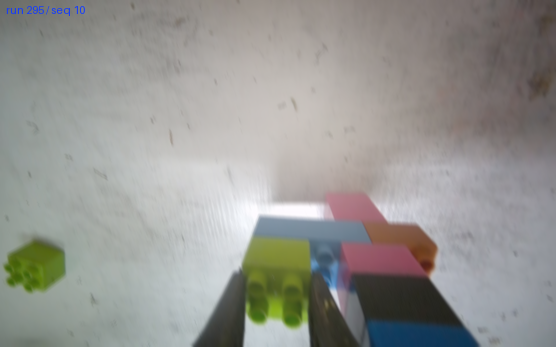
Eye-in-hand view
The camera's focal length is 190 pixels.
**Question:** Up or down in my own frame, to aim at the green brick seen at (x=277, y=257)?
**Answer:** up

